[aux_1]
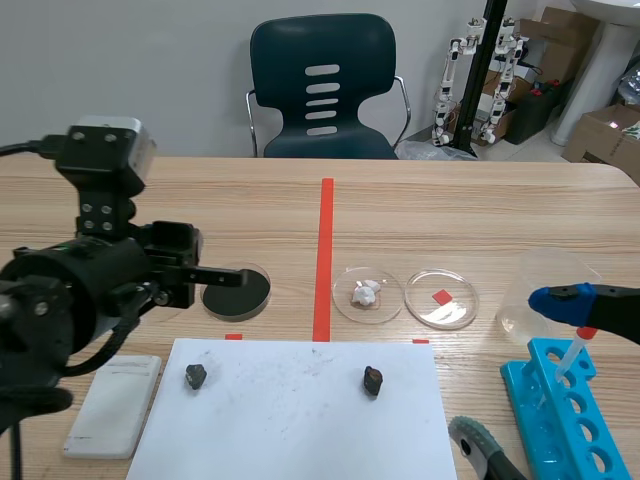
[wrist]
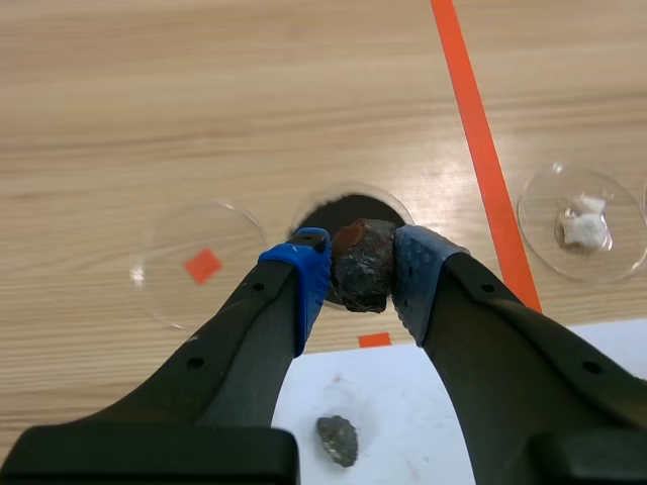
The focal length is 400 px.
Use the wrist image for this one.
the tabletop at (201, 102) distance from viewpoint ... 0.320 m
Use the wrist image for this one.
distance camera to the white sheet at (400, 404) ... 0.236 m
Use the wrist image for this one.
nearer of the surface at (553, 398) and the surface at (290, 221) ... the surface at (553, 398)
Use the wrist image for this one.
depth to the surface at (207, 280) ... 0.264 m
